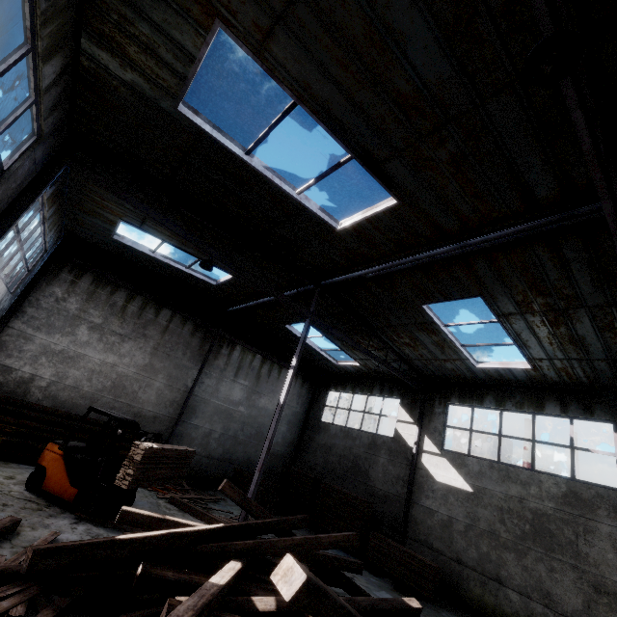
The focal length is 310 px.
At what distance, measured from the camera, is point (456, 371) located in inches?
531

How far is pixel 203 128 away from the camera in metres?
6.07

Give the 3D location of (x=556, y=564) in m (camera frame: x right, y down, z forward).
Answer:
(7.54, 7.78, 9.38)

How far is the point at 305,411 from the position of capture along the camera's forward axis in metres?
20.4

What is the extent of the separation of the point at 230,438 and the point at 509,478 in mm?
12959

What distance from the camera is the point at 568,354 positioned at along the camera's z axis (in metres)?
9.65

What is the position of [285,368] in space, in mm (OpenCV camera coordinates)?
(-1457, 3876, 19844)

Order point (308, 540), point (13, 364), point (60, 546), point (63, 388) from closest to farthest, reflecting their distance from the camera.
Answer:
point (60, 546) → point (308, 540) → point (13, 364) → point (63, 388)

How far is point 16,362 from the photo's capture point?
11961 millimetres

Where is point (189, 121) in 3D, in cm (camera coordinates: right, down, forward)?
(-234, -366, 605)

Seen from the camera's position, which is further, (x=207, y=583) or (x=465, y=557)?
(x=465, y=557)

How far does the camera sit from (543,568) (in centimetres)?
954

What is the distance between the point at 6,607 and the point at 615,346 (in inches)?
542

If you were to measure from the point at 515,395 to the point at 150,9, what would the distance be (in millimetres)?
15264

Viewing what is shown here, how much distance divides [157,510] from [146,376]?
254 inches

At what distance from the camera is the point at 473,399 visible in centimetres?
1339

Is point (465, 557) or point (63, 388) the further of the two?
point (63, 388)

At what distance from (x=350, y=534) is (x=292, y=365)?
508 cm

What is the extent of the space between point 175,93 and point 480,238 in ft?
23.0

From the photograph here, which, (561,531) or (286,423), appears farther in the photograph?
(286,423)

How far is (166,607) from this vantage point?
380cm

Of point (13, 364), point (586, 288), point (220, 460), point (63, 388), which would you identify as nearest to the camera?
point (586, 288)

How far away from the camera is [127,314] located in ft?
47.8
